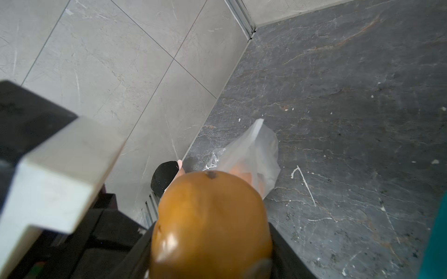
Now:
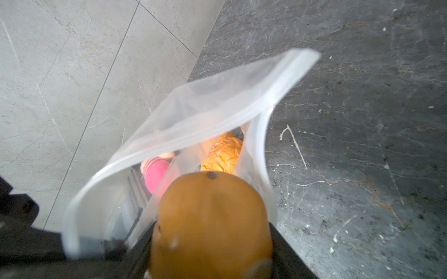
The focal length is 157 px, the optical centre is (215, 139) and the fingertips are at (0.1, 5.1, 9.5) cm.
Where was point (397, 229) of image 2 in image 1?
[396, 265]
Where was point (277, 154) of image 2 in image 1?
[289, 191]
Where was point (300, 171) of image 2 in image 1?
[310, 208]
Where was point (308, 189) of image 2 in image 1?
[317, 225]
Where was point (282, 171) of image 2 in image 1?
[293, 206]
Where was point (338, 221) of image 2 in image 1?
[346, 256]
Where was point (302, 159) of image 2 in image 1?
[311, 196]
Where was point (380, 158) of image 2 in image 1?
[377, 201]
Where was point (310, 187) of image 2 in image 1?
[319, 222]
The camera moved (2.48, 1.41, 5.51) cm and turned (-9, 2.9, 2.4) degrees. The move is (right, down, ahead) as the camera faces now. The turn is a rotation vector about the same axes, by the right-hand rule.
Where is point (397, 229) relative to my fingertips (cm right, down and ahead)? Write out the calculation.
In image 1: (396, 265)
Lens distortion: small
With the camera's turn undone = (396, 265) rotated by (9, -2.9, -2.4) degrees = (367, 218)
Disparity in x = 367 − 397 = -30 px
Pixels from centre = 367 − 215 = 152 px
Depth = (focal length × move right − pixels from centre × move ahead) ÷ disparity = (157 × 2.48 − 152 × 5.51) ÷ (-30) = (389.36 − 837.52) ÷ (-30) = -448.16 ÷ (-30) = 14.9 cm
Right of the camera ≈ 17.4 cm
Down from the camera ≈ 7.9 cm
From the fingertips = (right, down, depth) − fingertips = (17.4, 7.9, 14.9) − (0.1, 5.1, 9.5) = (17.3, 2.8, 5.4) cm
If I closed now, would that point be between the fingertips? no
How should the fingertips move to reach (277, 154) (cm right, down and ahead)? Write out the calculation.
In image 1: (289, 191)
Lens distortion: small
With the camera's turn undone = (289, 191) rotated by (9, -2.9, -2.4) degrees = (279, 161)
Disparity in y = 161 − 154 = 7 px, too small to triangulate
Depth ≈ 24.6 cm
Right of the camera ≈ 9.8 cm
Down from the camera ≈ 2.2 cm
From the fingertips = (right, down, depth) − fingertips = (9.8, 2.2, 24.6) − (0.1, 5.1, 9.5) = (9.7, -2.9, 15.1) cm
If I closed now, would that point be between the fingertips? no
